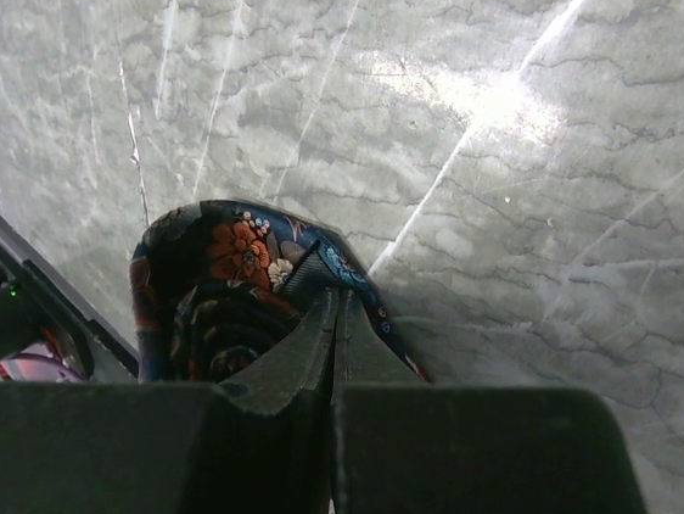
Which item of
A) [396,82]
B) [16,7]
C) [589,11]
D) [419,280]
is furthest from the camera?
[16,7]

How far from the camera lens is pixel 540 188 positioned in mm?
96

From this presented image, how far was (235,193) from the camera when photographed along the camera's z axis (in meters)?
0.172

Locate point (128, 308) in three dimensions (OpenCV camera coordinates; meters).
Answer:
(-0.137, 0.033, 0.312)

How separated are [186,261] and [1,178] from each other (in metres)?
0.321

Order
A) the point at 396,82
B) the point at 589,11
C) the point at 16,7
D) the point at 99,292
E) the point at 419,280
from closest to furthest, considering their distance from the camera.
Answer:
the point at 589,11, the point at 396,82, the point at 419,280, the point at 16,7, the point at 99,292

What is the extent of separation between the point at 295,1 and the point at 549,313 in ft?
0.320

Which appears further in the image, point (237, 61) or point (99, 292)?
point (99, 292)

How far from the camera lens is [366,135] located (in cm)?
12.1

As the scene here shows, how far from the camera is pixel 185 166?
18.7 cm

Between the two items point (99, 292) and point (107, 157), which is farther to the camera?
point (99, 292)

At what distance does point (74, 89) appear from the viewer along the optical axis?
22.5cm

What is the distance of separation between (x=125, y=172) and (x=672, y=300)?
22.0 cm

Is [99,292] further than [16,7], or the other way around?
[99,292]

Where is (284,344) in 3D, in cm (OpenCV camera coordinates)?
(-1.2, 1.8, 10.1)

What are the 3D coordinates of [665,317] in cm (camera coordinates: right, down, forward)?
(6.3, 1.2, 9.1)

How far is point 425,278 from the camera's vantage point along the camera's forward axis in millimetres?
129

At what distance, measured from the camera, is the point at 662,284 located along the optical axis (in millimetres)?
88

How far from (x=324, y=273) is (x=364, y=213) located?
0.084ft

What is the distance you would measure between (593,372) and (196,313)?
12.4 cm

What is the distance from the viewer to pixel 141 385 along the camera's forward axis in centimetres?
3.5

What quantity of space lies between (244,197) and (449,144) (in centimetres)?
8.7

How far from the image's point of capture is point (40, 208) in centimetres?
35.0
